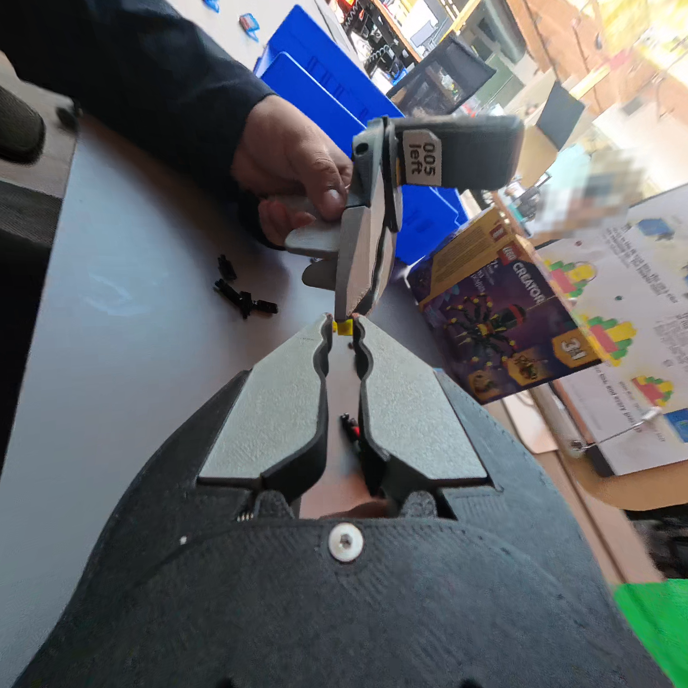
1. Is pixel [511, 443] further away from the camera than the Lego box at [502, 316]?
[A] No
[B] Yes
A
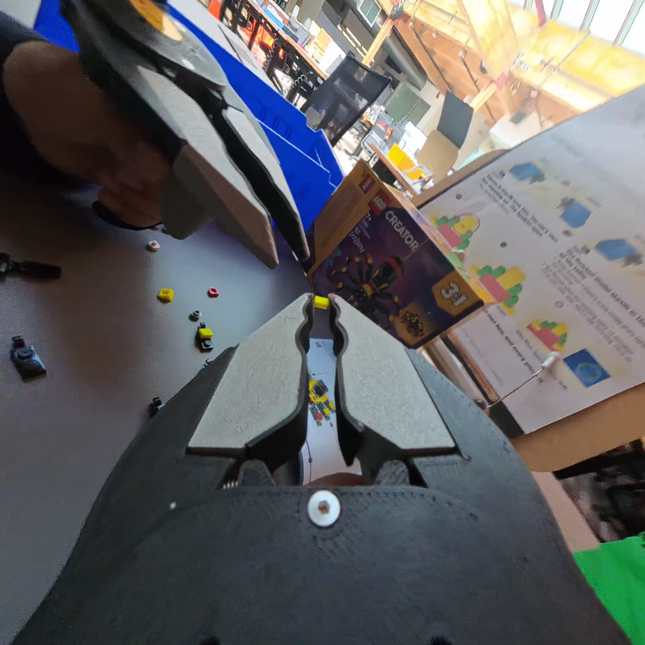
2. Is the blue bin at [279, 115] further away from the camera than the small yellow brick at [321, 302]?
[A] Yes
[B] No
A
